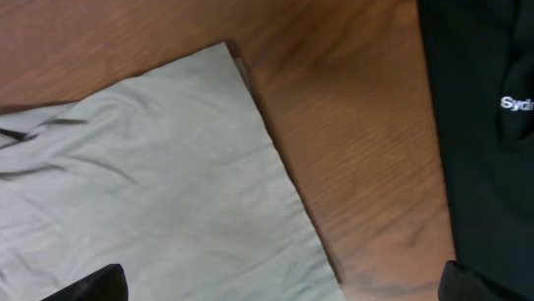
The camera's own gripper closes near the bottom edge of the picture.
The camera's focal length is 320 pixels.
Centering the tool tip on the dark black garment located at (510, 45) calls for a sideways translation of 0.187 metres right.
To be level with the dark black garment located at (510, 45), the gripper must still advance 0.206 metres.
